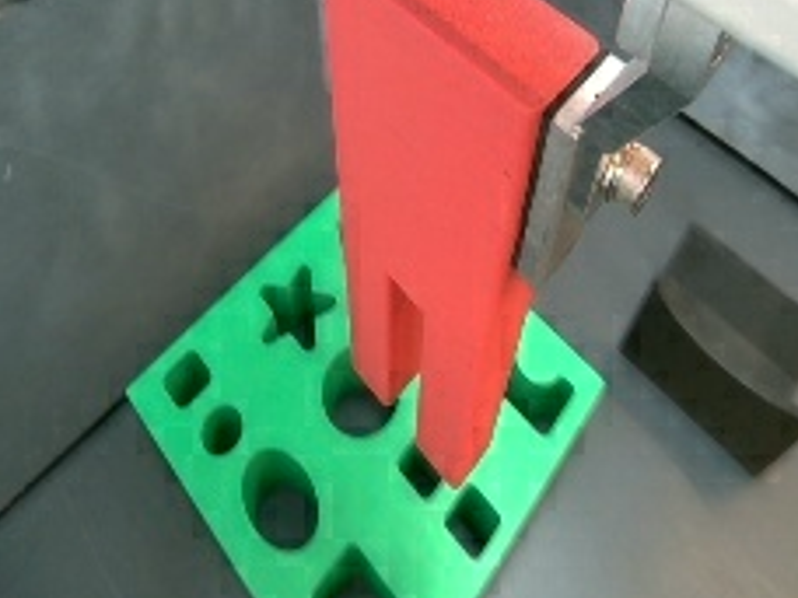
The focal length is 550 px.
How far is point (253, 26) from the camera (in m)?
0.441
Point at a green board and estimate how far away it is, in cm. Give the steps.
Location: (369, 568)
Edge pixels: (169, 351), (503, 555)
Span in the image = sqrt((503 - 169)^2 + (555 - 351)^2) = 391 px
Real span ≈ 24.2 cm
Distance = focal length * real span / span in the image = 550 * 24.2 / 391 = 34.0 cm
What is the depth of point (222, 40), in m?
0.426
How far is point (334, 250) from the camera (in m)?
0.424
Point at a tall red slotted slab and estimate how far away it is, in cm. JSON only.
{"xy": [449, 71], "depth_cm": 12.1}
